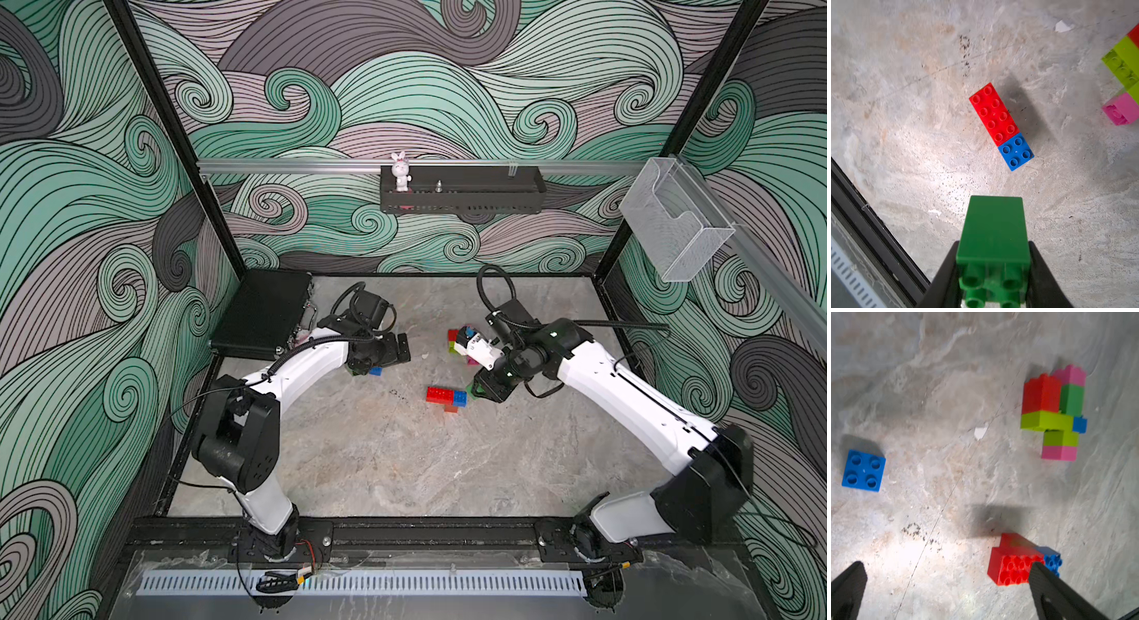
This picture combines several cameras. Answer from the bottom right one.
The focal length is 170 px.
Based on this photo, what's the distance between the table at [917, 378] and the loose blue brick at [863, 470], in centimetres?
10.7 centimetres
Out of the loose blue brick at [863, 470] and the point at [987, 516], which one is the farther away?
the point at [987, 516]
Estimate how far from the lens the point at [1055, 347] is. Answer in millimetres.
290 millimetres
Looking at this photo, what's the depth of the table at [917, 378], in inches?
7.0 inches
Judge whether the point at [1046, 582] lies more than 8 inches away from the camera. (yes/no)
no
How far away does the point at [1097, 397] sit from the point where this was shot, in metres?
0.359 metres
